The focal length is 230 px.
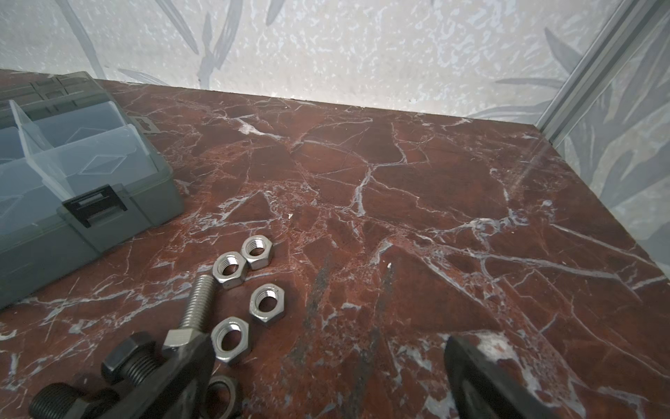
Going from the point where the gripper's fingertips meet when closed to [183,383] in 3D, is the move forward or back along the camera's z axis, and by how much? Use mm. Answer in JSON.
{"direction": "back", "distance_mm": 20}

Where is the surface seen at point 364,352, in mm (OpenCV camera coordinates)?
(26, 90, 159)

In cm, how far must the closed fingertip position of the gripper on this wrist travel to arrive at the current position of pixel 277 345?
8.0

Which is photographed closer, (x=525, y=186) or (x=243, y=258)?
(x=243, y=258)

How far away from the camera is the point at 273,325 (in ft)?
0.55

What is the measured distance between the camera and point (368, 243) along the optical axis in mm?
217

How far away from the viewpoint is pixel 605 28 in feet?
1.02

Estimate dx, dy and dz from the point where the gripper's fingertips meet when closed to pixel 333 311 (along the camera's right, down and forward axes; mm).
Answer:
(6, 20, 81)

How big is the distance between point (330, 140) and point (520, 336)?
0.27 metres

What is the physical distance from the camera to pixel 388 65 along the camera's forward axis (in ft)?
1.25

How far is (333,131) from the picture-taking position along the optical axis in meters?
0.34

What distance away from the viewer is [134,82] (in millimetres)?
449

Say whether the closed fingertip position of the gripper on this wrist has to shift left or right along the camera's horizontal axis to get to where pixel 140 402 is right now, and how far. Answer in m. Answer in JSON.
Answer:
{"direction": "left", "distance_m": 0.048}

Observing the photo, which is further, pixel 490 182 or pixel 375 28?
pixel 375 28

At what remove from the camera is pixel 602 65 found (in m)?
0.32

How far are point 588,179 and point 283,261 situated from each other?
449 mm

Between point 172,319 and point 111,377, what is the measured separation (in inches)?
1.63

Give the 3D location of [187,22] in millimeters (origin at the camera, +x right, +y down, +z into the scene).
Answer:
(-222, -282, 376)

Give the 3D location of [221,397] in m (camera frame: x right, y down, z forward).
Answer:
(-0.060, 0.100, 0.135)

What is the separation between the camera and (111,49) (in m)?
0.41

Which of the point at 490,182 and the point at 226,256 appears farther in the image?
the point at 490,182

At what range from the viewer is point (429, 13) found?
33.0 centimetres

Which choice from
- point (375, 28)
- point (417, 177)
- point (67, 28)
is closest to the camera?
point (417, 177)

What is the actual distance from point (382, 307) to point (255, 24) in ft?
1.37

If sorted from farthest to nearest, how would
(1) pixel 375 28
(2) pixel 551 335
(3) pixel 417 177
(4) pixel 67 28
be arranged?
(4) pixel 67 28, (1) pixel 375 28, (3) pixel 417 177, (2) pixel 551 335

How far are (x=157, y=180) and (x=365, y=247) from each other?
7.09 inches

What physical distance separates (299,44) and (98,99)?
27.6cm
